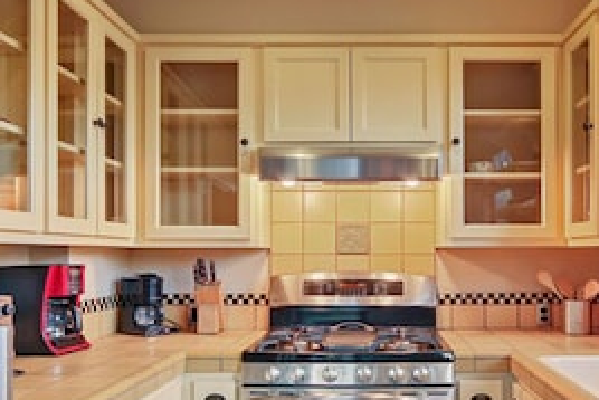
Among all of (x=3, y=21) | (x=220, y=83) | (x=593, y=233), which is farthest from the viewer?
(x=220, y=83)

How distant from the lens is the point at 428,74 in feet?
8.24

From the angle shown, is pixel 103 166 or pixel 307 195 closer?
pixel 103 166

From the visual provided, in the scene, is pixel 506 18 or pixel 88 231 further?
pixel 506 18

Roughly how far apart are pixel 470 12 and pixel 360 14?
48 cm

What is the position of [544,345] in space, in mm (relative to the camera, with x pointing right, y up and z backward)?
(923, -546, -2178)

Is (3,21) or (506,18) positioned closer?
(3,21)

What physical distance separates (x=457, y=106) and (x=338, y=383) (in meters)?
1.21

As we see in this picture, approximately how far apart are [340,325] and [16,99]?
151cm

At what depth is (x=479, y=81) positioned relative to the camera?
8.35ft

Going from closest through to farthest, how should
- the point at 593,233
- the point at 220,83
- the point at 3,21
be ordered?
the point at 3,21, the point at 593,233, the point at 220,83

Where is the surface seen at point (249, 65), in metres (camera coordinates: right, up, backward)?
(-0.19, 0.53, -2.60)

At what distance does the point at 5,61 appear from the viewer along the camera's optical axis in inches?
71.7

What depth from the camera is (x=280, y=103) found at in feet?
8.38

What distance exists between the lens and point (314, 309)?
2.70m

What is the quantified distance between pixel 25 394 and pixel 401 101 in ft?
5.58

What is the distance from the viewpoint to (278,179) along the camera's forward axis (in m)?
2.48

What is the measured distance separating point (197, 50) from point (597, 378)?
1.97 meters

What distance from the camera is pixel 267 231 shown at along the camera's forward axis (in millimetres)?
2742

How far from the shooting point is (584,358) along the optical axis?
1.86 m

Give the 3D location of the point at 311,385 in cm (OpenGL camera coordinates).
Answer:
(5, -64, -206)

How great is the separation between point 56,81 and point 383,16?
56.0 inches

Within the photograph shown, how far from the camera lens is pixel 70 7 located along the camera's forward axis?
6.97ft
